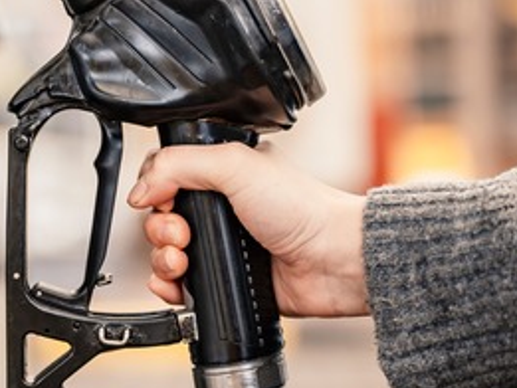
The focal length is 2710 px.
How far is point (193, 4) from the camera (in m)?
1.330
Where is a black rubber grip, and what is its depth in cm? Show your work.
Location: (224, 266)
Edge pixels: (197, 123), (242, 361)
Apparent size = √((242 − 197)² + (361 − 123)²) = 242 px
Actual size ≈ 12.0 cm
Distance = focal length × actual size ÷ apparent size = 2710 × 12.0 ÷ 242 = 134.4 cm
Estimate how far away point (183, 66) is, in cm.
133.2
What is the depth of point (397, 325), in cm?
140.5
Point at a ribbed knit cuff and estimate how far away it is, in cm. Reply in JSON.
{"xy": [468, 291], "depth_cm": 139.2}
